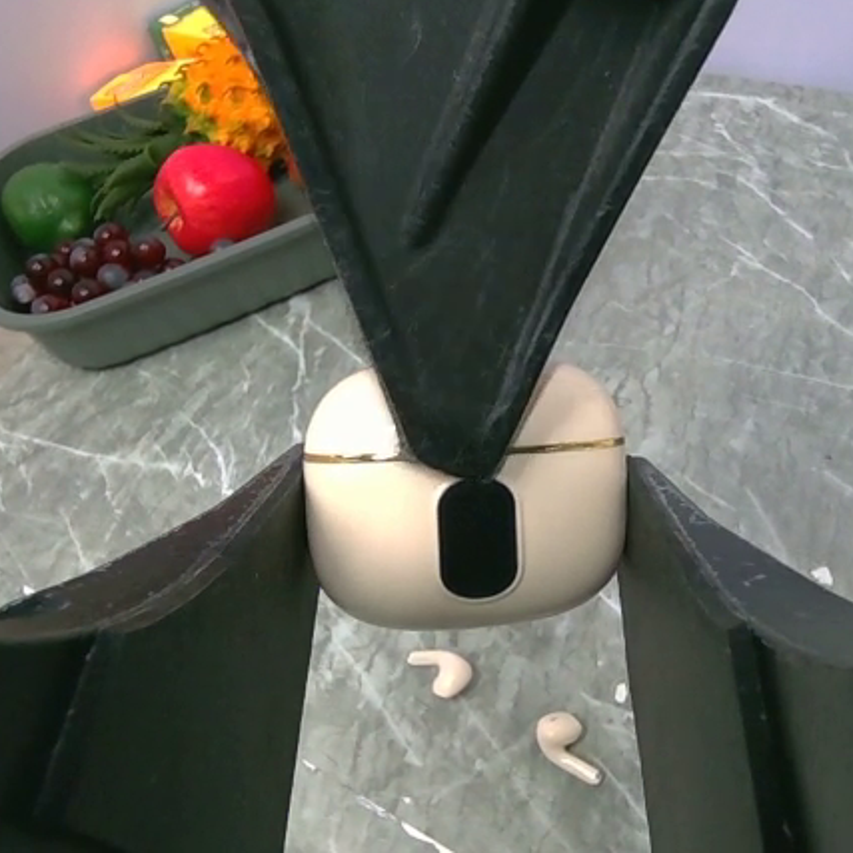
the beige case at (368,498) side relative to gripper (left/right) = left
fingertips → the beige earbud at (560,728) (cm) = 20.6
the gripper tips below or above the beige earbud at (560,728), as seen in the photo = above
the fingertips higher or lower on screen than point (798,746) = higher
